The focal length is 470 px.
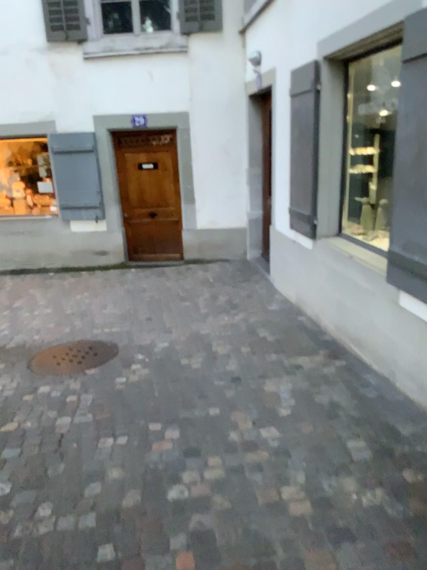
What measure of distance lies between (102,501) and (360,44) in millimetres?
3125

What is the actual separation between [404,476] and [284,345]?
1.77m

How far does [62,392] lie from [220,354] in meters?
1.21

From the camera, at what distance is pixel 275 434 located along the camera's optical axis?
252 cm

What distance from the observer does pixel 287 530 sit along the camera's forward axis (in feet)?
6.08

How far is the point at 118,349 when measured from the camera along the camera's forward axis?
158 inches

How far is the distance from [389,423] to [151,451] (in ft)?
4.21

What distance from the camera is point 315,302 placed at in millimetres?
4227

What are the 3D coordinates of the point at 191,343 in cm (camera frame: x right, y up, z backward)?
(-18, -55, -401)

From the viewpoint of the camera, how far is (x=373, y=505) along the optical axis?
6.34ft

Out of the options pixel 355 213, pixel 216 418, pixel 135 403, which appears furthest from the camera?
pixel 355 213

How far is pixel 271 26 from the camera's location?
4.78 meters

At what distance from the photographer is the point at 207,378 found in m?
3.30

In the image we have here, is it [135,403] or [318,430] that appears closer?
[318,430]

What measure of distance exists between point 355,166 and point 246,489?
283cm

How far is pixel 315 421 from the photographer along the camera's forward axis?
2619mm

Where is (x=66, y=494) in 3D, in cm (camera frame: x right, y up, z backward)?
(-68, -100, -218)

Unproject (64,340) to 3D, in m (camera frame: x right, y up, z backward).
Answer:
(-1.37, -0.57, -4.34)

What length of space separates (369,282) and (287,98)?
2.15 m

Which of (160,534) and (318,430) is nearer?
(160,534)

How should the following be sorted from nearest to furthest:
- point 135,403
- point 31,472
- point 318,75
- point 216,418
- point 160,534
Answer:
1. point 160,534
2. point 31,472
3. point 216,418
4. point 135,403
5. point 318,75

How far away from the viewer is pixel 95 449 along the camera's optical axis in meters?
2.53

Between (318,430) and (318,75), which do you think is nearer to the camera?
(318,430)
